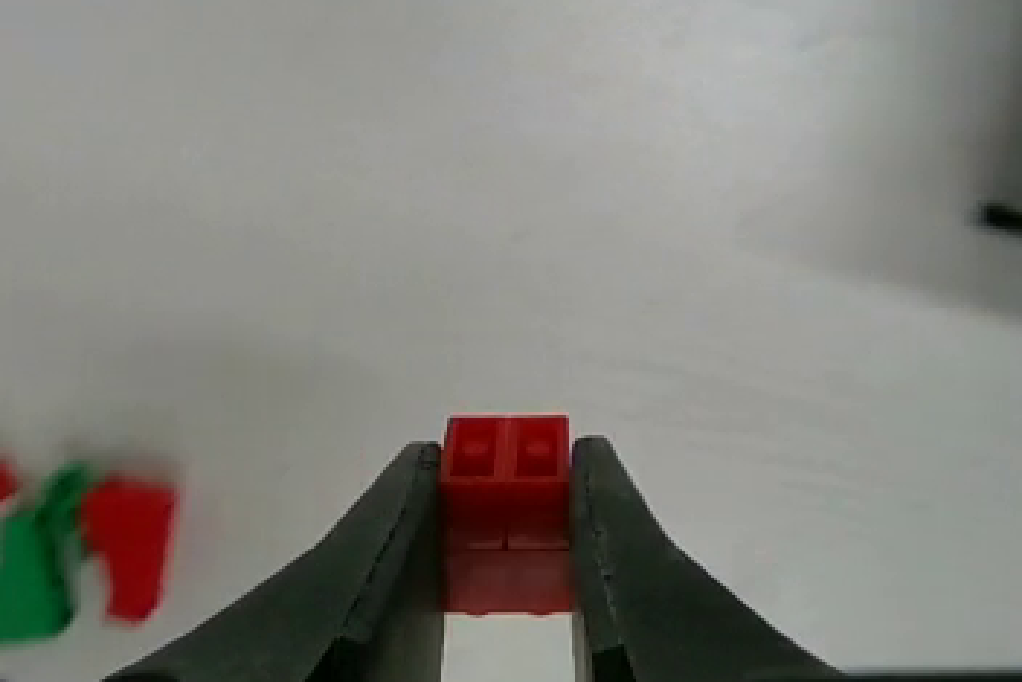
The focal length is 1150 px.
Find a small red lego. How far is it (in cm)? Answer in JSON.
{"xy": [129, 512], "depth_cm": 27.3}
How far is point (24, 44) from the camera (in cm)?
27.0
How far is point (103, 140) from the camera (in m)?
0.274
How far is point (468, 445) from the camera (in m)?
0.144
